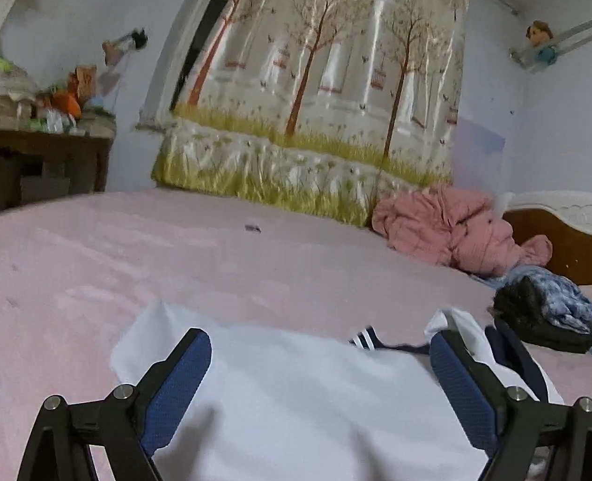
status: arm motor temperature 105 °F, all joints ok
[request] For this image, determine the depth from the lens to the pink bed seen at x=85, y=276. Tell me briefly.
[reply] Roughly 34.9 cm from the viewpoint.
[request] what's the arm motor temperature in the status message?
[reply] 105 °F
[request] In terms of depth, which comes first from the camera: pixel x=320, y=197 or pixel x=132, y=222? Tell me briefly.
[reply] pixel x=132, y=222
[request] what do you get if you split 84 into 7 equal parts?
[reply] each part is 12.
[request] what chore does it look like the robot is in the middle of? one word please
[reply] folding
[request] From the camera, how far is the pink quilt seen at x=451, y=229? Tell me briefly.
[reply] Looks like 112.2 cm.
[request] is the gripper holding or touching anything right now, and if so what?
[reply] it seems to be touching white fabric
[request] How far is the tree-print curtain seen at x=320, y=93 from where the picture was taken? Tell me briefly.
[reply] About 134.2 cm.
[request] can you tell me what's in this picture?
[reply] a two-fingered gripper is over a white piece of clothing with dark trim on a pink bed, with a bunched-up pink blanket and a tree-patterned curtain behind it.
